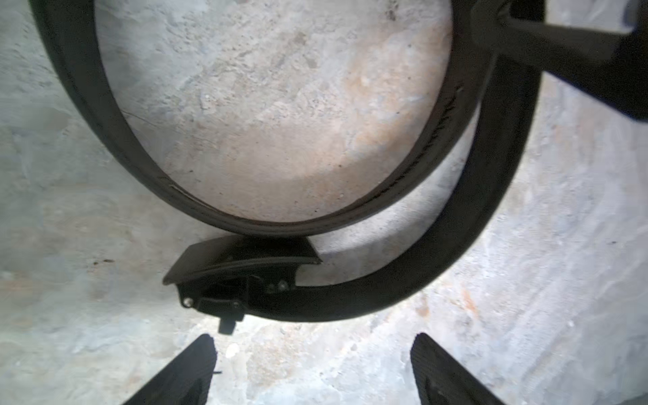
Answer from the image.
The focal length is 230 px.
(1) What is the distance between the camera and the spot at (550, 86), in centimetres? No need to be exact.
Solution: 17 centimetres.
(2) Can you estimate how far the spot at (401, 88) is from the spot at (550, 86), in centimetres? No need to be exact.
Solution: 13 centimetres.
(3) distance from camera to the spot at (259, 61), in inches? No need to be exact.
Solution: 5 inches.
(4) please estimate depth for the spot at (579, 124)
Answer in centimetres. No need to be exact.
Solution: 18 centimetres.
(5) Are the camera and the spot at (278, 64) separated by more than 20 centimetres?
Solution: No.
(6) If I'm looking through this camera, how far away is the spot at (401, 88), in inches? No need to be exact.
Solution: 6 inches.
